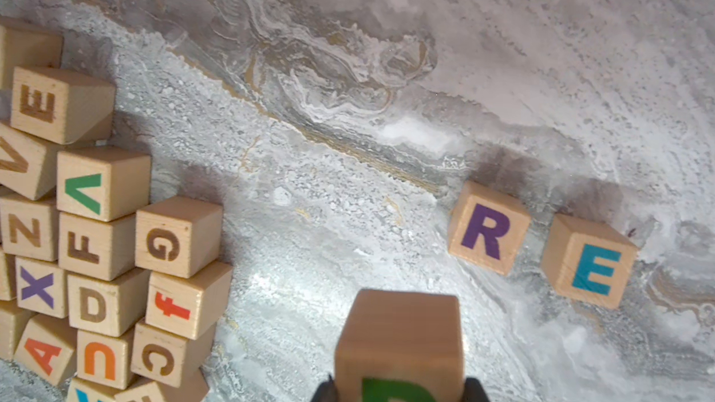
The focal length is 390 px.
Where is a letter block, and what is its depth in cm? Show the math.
Position in the image: (398, 351)
Endpoints: (334, 377), (463, 385)
Span in the image = sqrt((463 - 334)^2 + (385 - 377)^2) = 129 px
Physical span: about 2.8 cm
Distance = focal length * physical span / span in the image = 390 * 2.8 / 129 = 8.5 cm
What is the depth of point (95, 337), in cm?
21.1
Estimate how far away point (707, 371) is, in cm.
20.5
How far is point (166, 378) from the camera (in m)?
0.210
